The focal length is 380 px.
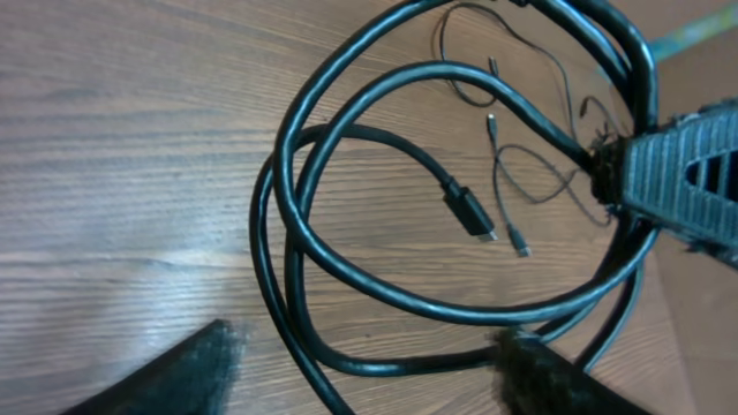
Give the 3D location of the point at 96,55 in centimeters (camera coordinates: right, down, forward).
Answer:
(-20.4, -11.3, 27.6)

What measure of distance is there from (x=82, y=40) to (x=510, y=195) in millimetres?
497

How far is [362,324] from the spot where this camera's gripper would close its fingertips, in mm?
266

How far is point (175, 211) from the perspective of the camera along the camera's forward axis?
28.3cm

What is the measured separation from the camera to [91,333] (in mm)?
238

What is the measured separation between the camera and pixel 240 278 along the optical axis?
0.298 metres

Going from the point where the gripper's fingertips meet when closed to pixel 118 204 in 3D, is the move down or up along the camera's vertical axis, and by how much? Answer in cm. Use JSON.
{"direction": "up", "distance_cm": 3.6}

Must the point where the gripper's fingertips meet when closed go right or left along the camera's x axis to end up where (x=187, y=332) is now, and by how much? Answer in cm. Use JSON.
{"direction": "left", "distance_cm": 13.1}

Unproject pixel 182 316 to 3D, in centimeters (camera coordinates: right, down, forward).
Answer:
(-13.5, 7.8, 26.9)

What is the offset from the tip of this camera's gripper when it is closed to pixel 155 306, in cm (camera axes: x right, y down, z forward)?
(-15.0, 3.5, 16.6)

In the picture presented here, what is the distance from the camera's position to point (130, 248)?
26.0cm

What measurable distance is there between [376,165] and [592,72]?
0.684 meters

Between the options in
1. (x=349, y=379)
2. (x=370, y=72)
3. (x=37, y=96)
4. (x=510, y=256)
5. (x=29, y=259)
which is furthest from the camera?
(x=510, y=256)

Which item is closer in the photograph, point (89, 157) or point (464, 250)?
point (89, 157)

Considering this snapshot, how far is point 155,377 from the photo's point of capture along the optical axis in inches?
2.54

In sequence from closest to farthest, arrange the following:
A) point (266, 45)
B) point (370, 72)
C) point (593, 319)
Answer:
point (266, 45) → point (370, 72) → point (593, 319)

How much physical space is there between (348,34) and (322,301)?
299 mm

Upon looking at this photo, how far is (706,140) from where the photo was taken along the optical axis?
9.0 cm

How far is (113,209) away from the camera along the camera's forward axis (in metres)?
0.260

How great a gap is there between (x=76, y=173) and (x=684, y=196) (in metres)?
0.322

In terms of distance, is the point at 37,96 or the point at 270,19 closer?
the point at 37,96

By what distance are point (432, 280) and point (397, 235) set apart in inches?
2.59

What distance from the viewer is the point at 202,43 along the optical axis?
0.326m

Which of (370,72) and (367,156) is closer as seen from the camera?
(367,156)

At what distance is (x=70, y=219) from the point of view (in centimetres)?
24.5

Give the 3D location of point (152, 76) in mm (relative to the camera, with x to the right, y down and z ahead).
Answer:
(-173, -105, 296)

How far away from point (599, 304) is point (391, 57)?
0.506 m
